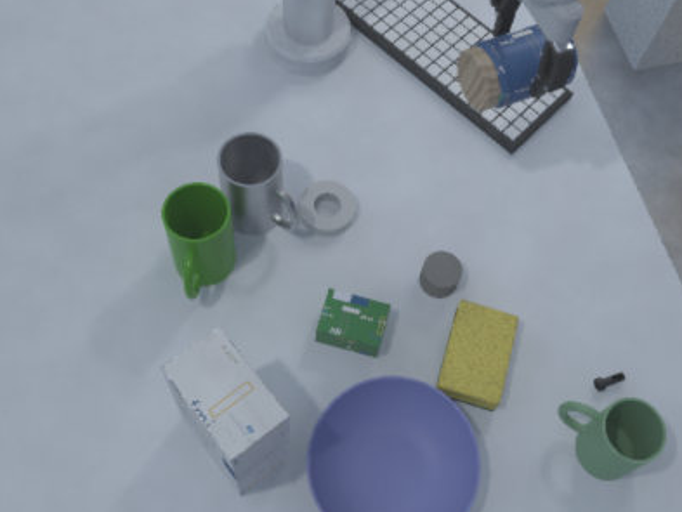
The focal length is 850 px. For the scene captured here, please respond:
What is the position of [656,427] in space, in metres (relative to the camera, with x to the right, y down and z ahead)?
(0.319, 0.174, 0.852)

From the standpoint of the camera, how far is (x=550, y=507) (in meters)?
0.89

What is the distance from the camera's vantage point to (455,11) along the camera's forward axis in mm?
1143

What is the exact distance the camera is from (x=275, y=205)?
962mm

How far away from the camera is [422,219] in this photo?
40.32 inches

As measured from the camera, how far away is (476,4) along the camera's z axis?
1172 millimetres

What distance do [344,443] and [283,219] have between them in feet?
0.85

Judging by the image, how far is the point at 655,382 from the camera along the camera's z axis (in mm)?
953

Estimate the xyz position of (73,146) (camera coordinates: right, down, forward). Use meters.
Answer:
(-0.318, -0.131, 1.039)

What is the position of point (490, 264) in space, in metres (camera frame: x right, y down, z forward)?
(0.177, 0.010, 1.004)

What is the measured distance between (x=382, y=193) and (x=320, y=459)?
1.087 ft

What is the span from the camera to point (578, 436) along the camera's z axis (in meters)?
0.91

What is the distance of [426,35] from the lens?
1.12m

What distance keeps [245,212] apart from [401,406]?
27.1cm

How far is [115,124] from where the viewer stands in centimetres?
105.6
